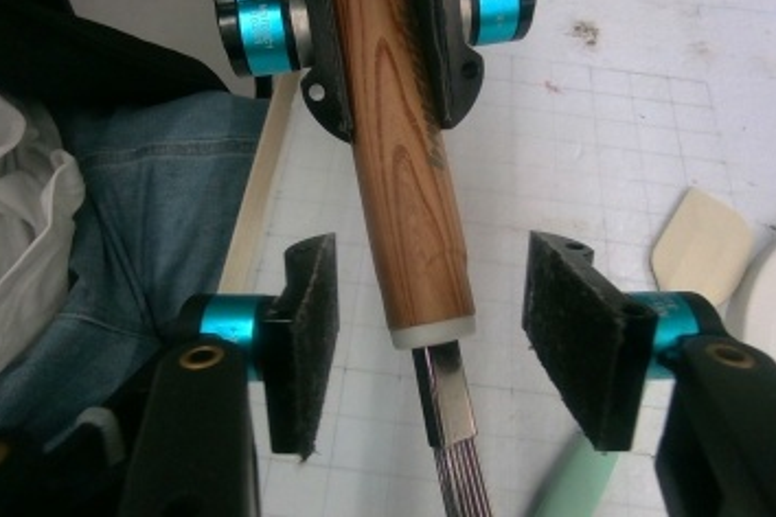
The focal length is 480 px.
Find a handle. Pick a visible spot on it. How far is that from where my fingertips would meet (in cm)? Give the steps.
Where the fingertips would meet: pixel (422, 280), depth ~ 11.2 cm
Handle: pixel (402, 161), depth ~ 9.5 cm
Ahead = object depth - fingertip depth = 9.5 - 11.2 = -1.7 cm
Right of the fingertips ~ -0.5 cm
Down from the fingertips ~ -2.5 cm
Straight-line distance = sqrt(ahead**2 + right**2 + down**2) = sqrt((-1.7)**2 + (-0.5)**2 + (-2.5)**2) = 3.1 cm
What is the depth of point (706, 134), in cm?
26.7
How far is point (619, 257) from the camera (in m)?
0.232
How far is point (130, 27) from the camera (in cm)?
120.4
